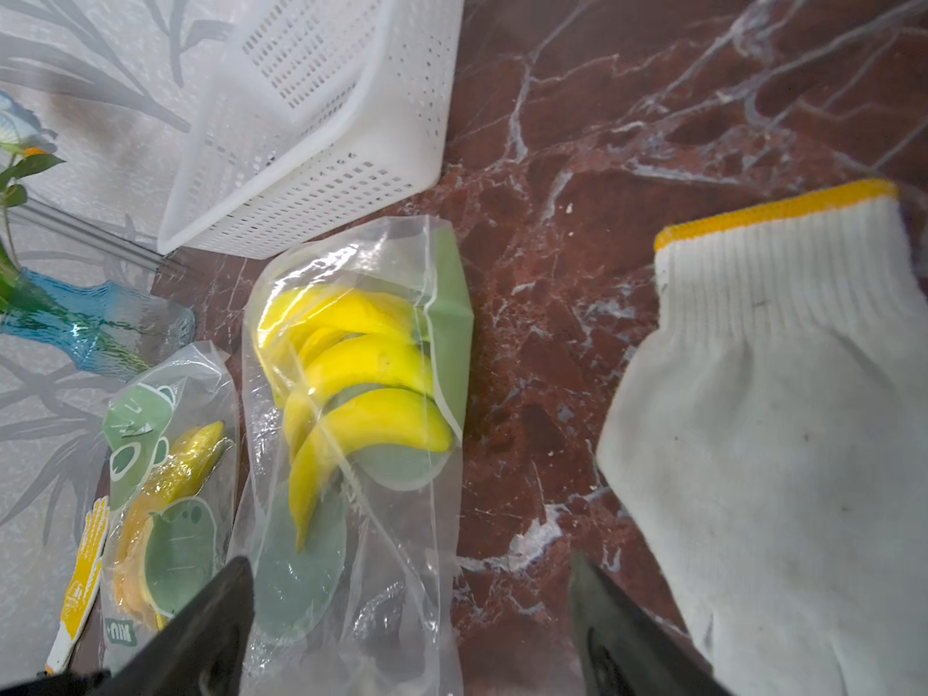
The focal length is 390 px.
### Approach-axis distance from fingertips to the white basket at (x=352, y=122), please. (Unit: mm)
176 millimetres

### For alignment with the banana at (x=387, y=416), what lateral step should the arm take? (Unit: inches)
0.6 inches to the left

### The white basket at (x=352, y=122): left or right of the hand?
left

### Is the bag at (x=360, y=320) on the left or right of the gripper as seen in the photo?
left

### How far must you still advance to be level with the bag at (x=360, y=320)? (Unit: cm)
17.3 centimetres

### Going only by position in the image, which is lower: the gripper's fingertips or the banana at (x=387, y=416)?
the gripper's fingertips

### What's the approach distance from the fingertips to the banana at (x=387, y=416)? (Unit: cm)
14.0 centimetres

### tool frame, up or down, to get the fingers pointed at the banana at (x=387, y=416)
down

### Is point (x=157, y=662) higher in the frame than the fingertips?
no

